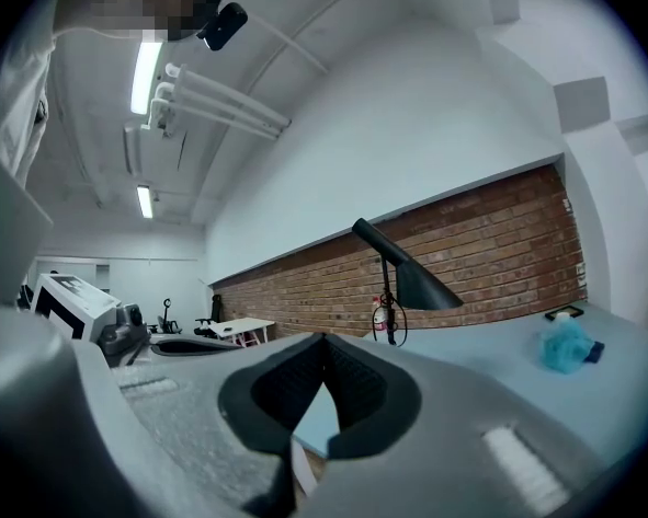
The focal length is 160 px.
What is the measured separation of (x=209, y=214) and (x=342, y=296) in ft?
13.56

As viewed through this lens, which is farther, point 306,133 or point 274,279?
point 274,279

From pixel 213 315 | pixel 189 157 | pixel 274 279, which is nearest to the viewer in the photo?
pixel 274 279

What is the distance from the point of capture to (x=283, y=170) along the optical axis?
149.4 centimetres

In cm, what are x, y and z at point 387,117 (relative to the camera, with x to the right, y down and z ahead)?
(39.2, -86.1, 78.9)

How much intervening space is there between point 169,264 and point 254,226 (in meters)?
3.45

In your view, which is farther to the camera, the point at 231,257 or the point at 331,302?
the point at 231,257

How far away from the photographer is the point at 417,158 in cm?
71.0

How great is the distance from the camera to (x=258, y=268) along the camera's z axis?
6.696 feet

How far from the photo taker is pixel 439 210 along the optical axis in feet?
2.52

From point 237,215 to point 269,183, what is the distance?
3.146 ft

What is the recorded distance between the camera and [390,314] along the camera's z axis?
383 millimetres

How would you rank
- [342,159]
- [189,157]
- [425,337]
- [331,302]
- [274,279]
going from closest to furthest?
[425,337] → [342,159] → [331,302] → [274,279] → [189,157]

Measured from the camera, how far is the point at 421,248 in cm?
84.0

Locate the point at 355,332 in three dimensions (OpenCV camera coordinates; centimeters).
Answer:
(22.3, 51.7, 110.8)

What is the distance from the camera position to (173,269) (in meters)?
3.36

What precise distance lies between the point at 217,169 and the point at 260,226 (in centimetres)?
163.0

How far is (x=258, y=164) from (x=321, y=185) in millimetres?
1305

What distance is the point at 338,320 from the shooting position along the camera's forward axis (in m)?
1.21

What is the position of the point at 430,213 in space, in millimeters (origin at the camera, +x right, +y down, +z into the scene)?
(580, -248, 799)

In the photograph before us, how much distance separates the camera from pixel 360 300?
1.09 m

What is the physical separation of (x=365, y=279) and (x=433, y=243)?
0.47m

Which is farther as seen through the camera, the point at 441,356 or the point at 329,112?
the point at 329,112
